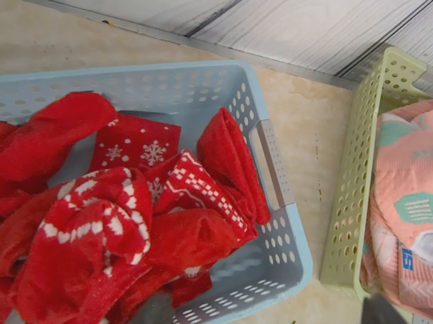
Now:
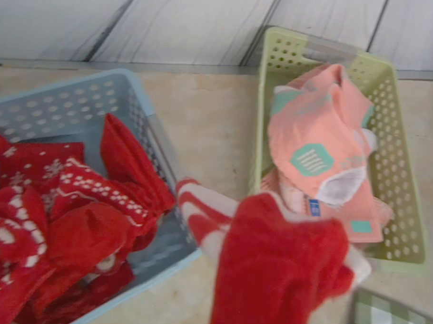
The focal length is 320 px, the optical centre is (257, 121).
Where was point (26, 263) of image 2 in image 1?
[132, 261]
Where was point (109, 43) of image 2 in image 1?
[217, 24]
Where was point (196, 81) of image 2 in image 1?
[293, 85]
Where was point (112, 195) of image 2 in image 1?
[219, 202]
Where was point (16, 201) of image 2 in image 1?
[129, 187]
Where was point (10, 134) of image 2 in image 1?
[115, 103]
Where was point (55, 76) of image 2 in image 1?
[159, 47]
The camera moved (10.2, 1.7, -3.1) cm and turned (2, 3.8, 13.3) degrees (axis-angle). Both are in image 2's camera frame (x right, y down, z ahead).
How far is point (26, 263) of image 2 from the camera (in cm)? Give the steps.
In image 1: (132, 261)
Lens distortion: small, but non-square pixels can throw off triangulation
Estimated depth ≈ 25.0 cm
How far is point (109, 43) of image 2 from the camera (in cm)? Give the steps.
In image 1: (217, 24)
Lens distortion: small, but non-square pixels can throw off triangulation
Estimated depth ≈ 44.5 cm
